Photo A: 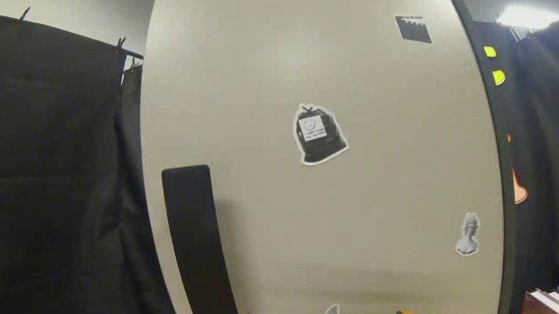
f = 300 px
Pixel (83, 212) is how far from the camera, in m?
0.843m.
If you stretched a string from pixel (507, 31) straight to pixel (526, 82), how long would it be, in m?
0.461m.
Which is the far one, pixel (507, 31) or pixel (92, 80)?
Pixel (507, 31).
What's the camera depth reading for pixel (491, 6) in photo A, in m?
1.453m.
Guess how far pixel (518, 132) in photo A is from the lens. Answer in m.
1.046m.
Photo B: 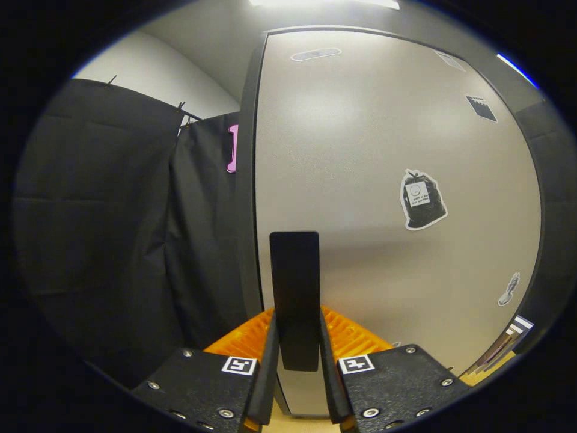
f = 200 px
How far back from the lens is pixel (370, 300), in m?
0.127m.
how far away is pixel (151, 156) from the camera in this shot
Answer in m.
0.723m.
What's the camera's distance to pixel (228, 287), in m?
0.739m.
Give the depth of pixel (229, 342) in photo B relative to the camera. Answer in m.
0.082m.
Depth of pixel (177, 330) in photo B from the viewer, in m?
0.627m.
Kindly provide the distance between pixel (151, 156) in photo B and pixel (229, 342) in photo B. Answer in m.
0.981m.
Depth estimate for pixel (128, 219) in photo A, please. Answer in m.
1.005m.
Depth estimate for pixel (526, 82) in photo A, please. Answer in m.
1.111m.
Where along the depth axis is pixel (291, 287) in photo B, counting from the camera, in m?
0.119m.
